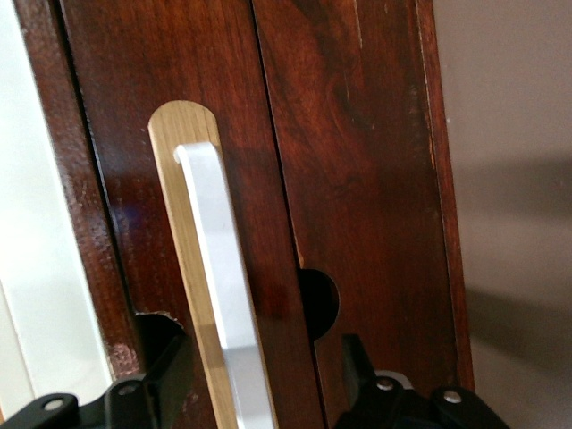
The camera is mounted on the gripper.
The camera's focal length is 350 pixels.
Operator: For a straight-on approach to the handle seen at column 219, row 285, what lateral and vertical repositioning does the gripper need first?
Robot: left: 0.6 inches, up: 1.2 inches
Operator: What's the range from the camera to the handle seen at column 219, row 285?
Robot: 5.2 inches
